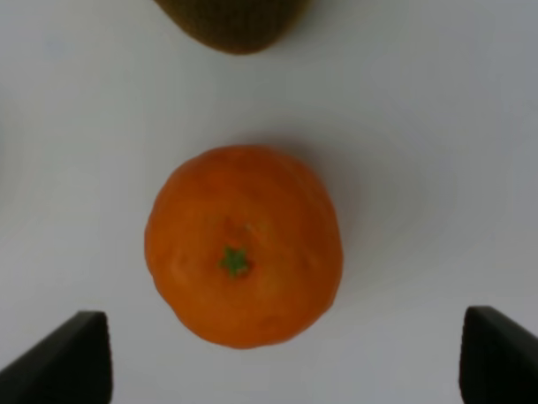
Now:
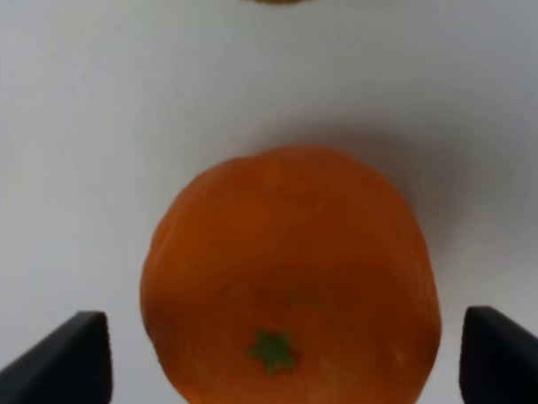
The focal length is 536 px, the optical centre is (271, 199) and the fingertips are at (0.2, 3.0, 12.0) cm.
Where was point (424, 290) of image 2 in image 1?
[332, 229]
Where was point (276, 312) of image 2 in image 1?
[236, 235]
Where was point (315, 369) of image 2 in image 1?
[261, 273]
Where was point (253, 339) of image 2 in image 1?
[222, 254]
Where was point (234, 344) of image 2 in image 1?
[209, 257]
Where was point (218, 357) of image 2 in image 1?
[198, 267]
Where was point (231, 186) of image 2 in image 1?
[209, 160]
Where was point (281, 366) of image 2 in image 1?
[240, 271]
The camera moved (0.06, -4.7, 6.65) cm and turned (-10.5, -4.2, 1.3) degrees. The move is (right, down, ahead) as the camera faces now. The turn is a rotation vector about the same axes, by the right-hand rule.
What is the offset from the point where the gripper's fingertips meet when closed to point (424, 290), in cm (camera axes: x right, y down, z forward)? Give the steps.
In image 1: (332, 229)
Lens distortion: small
Corrected for the turn = (332, 229) rotated by (10.5, 4.2, -1.3) degrees = (372, 128)
Parallax in y = 128 − 290 = -162 px
Pixels from centre = 128 − 199 = -71 px
Depth = (focal length × move down − pixels from centre × move ahead) / parallax = (536 × (-4.7) − (-71) × 6.65) / (-162) = (-2519.2 − (-472.15)) / (-162) = -2047.05 / (-162) = 12.6 cm
Right of the camera = (x − centre x) × depth / focal length = (424 − 271) × 12.6 / 536 = 3.6 cm
Down from the camera = (y − centre y) × depth / focal length = (290 − 199) × 12.6 / 536 = 2.1 cm
Offset = (right, down, depth) − fingertips = (3.6, 2.1, 12.6) − (0.2, 3.0, 12.0) = (3.4, -0.9, 0.6) cm
Would closing now pinch that exact spot? maybe
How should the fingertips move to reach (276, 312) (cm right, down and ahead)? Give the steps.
In image 1: (236, 235)
Lens distortion: small
Corrected for the turn = (236, 235) rotated by (10.5, 4.2, -1.3) degrees = (275, 137)
Parallax in y = 137 − 312 = -175 px
Pixels from centre = 137 − 199 = -62 px
Depth = (focal length × move down − pixels from centre × move ahead) / parallax = (536 × (-4.7) − (-62) × 6.65) / (-175) = (-2519.2 − (-412.3)) / (-175) = -2106.9 / (-175) = 12.0 cm
Right of the camera = (x − centre x) × depth / focal length = (276 − 271) × 12.0 / 536 = 0.1 cm
Down from the camera = (y − centre y) × depth / focal length = (312 − 199) × 12.0 / 536 = 2.5 cm
Offset = (right, down, depth) − fingertips = (0.1, 2.5, 12.0) − (0.2, 3.0, 12.0) = (-0.1, -0.5, 0.0) cm
Would closing now pinch that exact spot? yes
